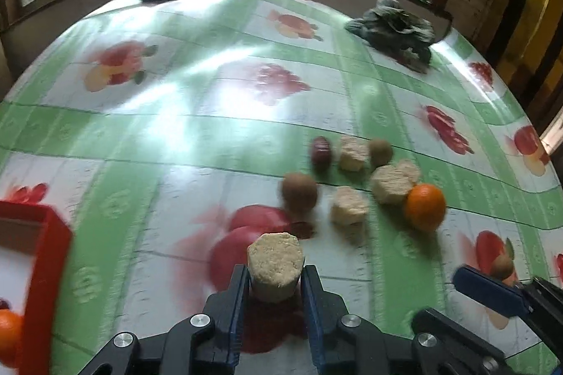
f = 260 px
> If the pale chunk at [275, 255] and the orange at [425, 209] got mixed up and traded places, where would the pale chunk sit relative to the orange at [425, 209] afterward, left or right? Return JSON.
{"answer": "right"}
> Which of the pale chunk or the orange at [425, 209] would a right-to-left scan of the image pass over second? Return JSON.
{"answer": "the pale chunk"}
